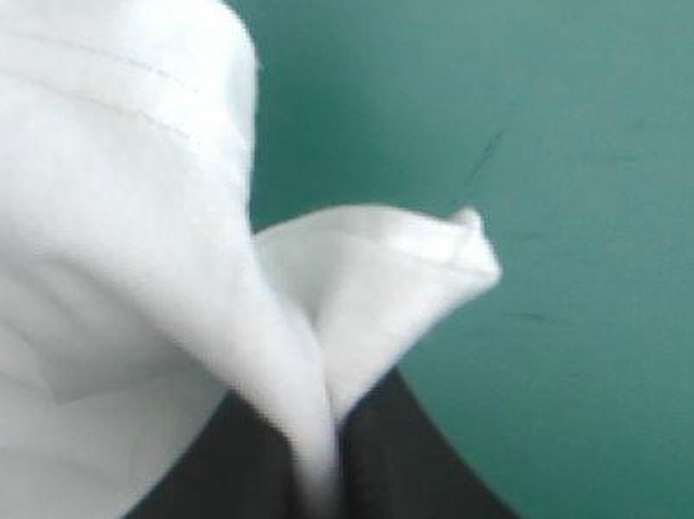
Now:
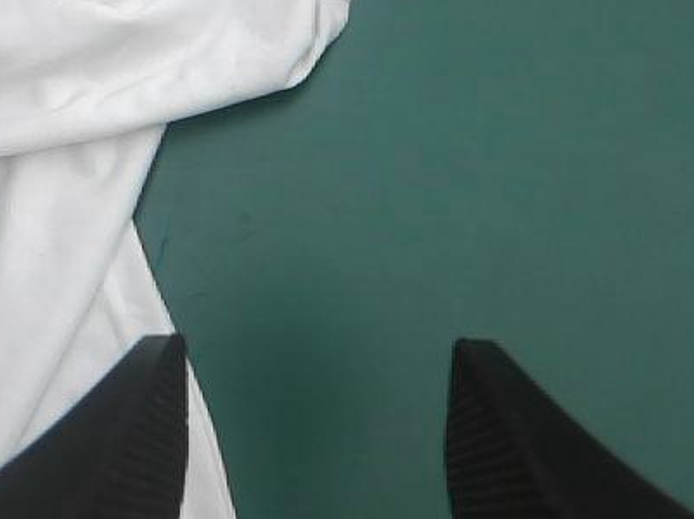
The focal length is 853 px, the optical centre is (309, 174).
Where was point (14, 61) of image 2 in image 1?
out of view
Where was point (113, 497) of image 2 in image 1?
on the gripper
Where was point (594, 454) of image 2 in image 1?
on the gripper
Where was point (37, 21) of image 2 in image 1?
out of view
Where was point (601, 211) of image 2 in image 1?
out of view
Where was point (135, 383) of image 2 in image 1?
on the gripper
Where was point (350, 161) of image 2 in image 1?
out of view
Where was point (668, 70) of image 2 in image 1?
out of view
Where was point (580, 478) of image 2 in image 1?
on the gripper
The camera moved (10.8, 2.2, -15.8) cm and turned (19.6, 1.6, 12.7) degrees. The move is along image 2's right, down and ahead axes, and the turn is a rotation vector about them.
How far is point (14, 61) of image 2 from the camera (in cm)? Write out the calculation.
In image 1: out of view, so can't triangulate
Estimated depth ≈ 36.3 cm
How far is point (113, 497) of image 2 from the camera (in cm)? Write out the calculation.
In image 1: it moves with the camera, so can't triangulate
Estimated depth ≈ 8.3 cm
